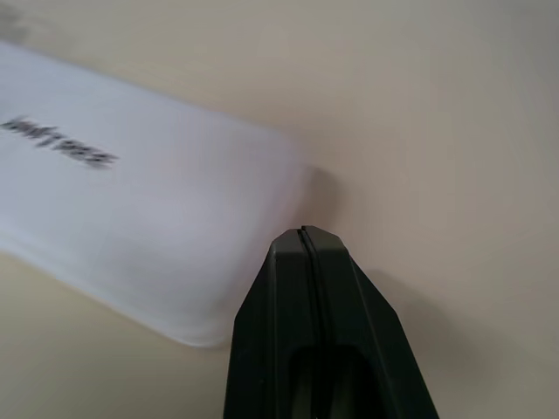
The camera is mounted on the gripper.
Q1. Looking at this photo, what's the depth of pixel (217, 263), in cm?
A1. 9.6 centimeters.

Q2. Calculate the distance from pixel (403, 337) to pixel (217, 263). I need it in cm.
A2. 5.3 centimeters.

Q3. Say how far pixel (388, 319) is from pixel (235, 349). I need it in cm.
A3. 2.8 centimeters.

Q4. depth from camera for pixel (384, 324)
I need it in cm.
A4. 6.2 centimeters.

